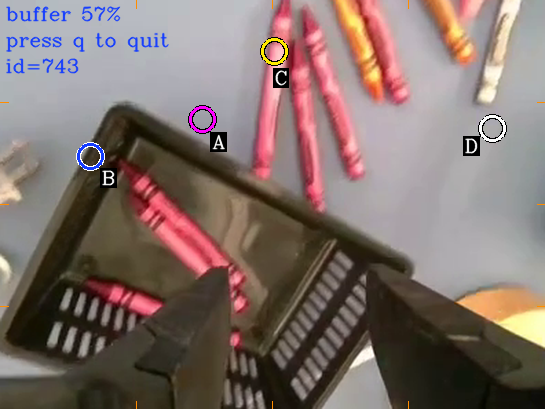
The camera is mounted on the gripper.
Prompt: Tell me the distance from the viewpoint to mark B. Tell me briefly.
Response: Mark B lies at roughly 16.0 cm from the camera.

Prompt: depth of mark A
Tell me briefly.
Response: Mark A appears at a camera distance of 22.1 cm.

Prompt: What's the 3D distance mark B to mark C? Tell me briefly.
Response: Mark B and mark C are 10.3 cm apart.

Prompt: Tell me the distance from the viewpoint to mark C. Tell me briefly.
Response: From the viewpoint of this photo, mark C is 21.6 cm away.

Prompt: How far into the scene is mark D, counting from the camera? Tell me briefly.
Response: From the lens, mark D is about 27.0 cm away.

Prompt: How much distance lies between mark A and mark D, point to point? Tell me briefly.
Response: The segment joining mark A and mark D has a length of 17.1 cm.

